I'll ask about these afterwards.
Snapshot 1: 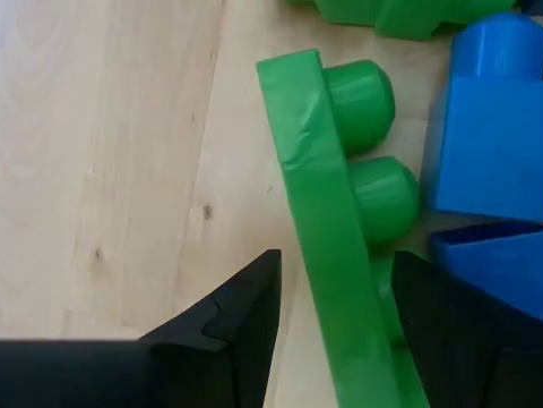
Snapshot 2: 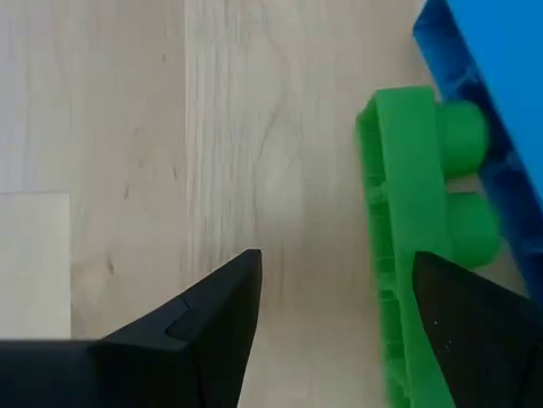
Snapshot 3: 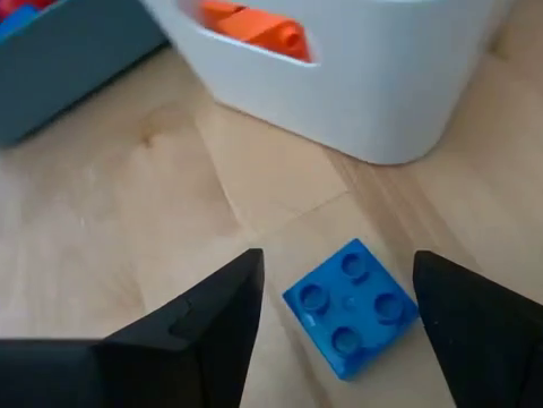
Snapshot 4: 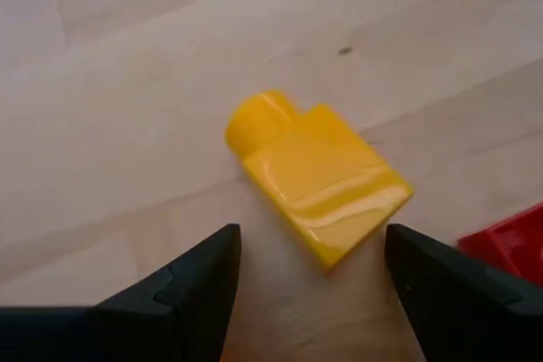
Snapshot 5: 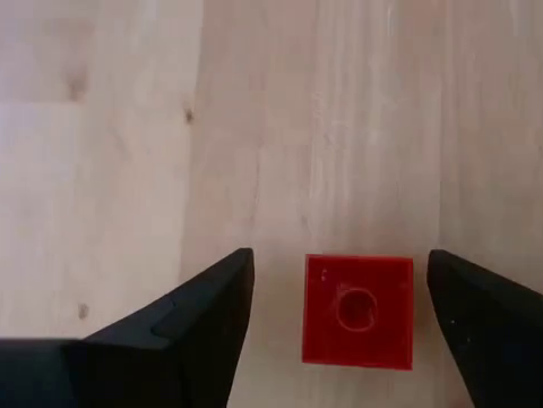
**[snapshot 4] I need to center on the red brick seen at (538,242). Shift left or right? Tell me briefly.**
Right, judging by the image.

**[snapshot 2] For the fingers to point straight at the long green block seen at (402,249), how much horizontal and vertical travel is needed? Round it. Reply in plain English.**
Needs 0.02 metres to the right and 0.01 metres up to point at the long green block seen at (402,249).

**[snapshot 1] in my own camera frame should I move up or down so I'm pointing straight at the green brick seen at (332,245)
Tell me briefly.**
In the picture, up.

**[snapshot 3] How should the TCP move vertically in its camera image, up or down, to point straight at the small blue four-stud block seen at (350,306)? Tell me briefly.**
The gripper should go down.

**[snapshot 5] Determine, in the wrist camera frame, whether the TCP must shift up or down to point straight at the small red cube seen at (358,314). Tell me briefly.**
Nudge it down.

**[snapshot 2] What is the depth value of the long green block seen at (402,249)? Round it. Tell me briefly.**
Close to 0.11 metres.

